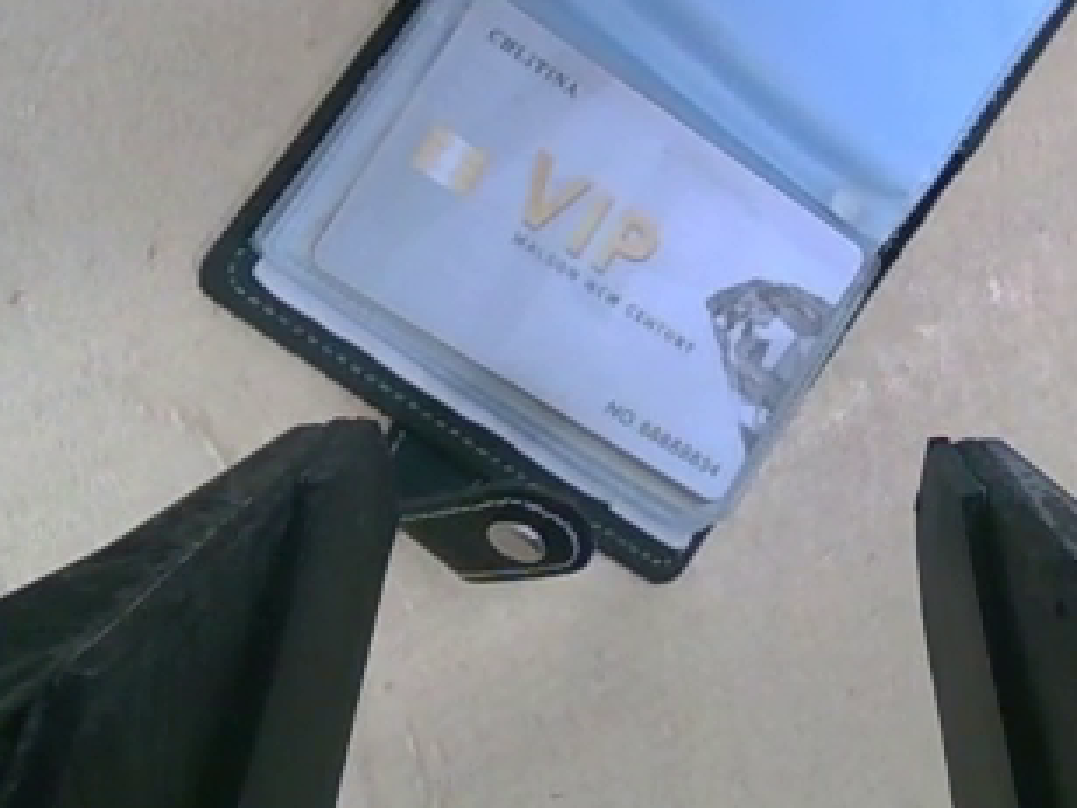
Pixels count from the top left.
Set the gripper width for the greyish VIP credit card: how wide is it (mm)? 55 mm
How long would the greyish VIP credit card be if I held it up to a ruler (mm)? 87 mm
